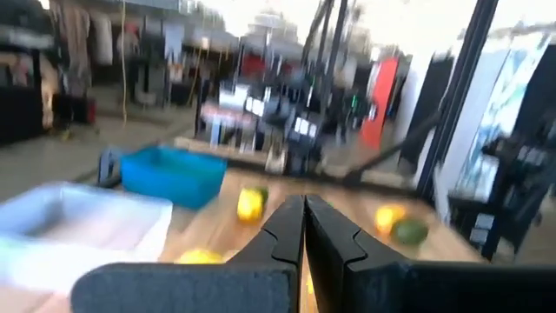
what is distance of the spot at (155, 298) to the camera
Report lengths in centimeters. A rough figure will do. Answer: Around 4 cm
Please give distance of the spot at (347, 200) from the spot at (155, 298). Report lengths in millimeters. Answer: Around 697 mm
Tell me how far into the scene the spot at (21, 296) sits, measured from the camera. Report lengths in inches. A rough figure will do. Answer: Around 12 in
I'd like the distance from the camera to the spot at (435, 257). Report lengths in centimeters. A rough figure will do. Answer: Around 51 cm
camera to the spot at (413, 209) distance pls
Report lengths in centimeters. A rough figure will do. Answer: Around 72 cm
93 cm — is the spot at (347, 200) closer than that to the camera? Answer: Yep
